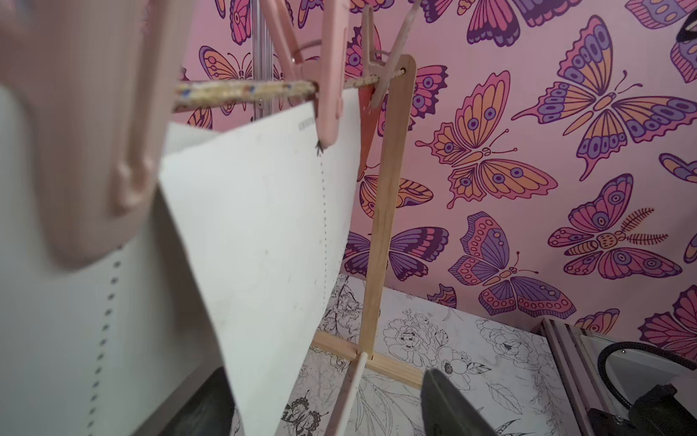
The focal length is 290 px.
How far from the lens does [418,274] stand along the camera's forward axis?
0.75m

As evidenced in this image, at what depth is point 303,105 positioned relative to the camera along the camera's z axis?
103 mm

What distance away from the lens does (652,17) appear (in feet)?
1.52

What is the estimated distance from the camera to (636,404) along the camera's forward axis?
1.291 ft

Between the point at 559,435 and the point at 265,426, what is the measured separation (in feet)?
1.82

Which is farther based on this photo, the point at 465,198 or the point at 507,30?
the point at 465,198

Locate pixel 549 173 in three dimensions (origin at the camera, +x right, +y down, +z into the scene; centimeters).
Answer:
(37.9, -7.9, 57.8)

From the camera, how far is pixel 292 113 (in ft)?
0.31

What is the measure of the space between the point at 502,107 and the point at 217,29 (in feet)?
1.83

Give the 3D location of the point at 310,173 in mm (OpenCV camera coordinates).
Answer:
(-16, -17, 114)

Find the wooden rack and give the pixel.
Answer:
[386, 213]

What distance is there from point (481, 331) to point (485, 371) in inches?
3.91

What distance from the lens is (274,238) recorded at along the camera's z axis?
0.302 ft

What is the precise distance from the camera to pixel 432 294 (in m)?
0.76

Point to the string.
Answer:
[243,90]

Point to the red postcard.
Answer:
(366,123)

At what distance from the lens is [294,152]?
0.10m

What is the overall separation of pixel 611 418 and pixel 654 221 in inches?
12.88

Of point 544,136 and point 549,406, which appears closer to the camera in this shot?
point 549,406

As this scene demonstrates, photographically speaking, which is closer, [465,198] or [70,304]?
[70,304]
